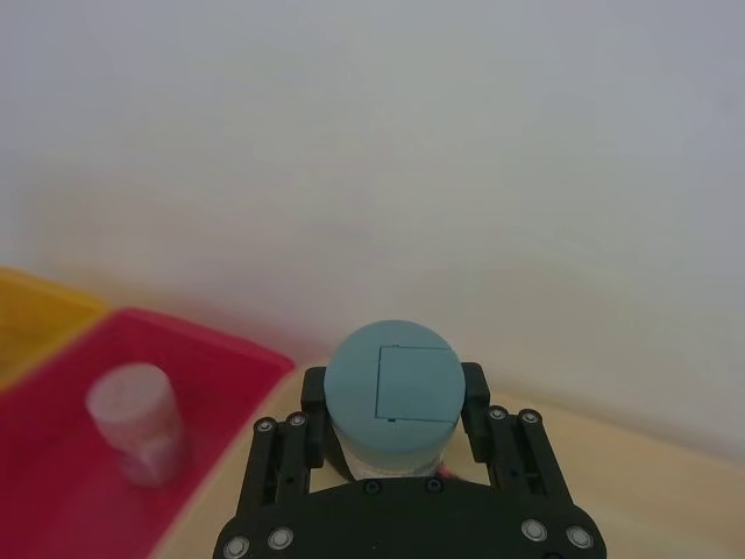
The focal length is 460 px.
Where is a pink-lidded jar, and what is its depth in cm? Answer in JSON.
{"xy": [130, 402], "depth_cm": 30.0}
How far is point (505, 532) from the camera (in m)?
0.098
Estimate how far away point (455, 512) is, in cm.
10.3
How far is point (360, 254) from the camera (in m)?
0.347
